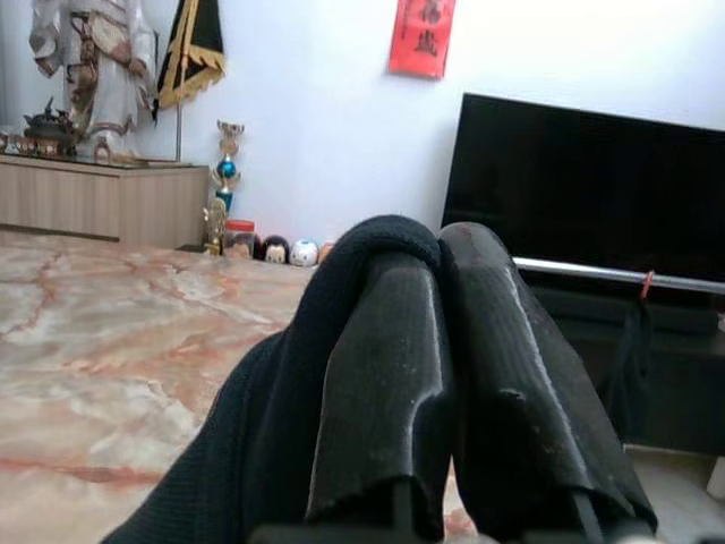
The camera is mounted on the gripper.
Estimate, in the real 3D scene, the distance from the spot at pixel column 142, row 28 to the spot at pixel column 100, row 200. Use a full sentence.
The real-world distance between the spot at pixel column 142, row 28 and the spot at pixel column 100, row 200 is approximately 0.658 meters.
Work out how far the spot at pixel column 74, row 260 is from the camera's viewpoint. Use a full sentence.
The spot at pixel column 74, row 260 sits 0.823 meters from the camera.
Determine whether the spot at pixel column 41, row 130 or the spot at pixel column 142, row 28 is closer to the camera. Use a full sentence.
When the spot at pixel column 41, row 130 and the spot at pixel column 142, row 28 are compared by distance to the camera, the closer is the spot at pixel column 41, row 130.
The spot at pixel column 480, row 300 and the spot at pixel column 184, row 62: which is further from the camera? Use a full sentence.
For the spot at pixel column 480, row 300 versus the spot at pixel column 184, row 62, the deeper object is the spot at pixel column 184, row 62.
Give the depth of the spot at pixel column 249, row 427 relative to the camera. Use a full sentence.
In this image, the depth of the spot at pixel column 249, row 427 is roughly 0.099 meters.
